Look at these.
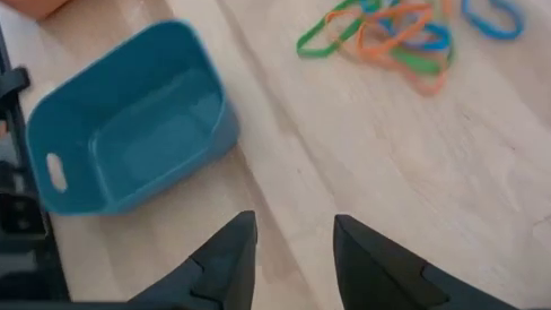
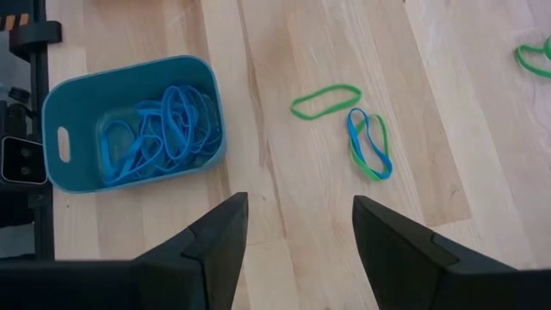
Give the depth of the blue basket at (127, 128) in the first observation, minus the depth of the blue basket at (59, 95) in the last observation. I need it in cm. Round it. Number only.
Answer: 8
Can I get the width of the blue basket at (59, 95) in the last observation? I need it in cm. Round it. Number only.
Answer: 11
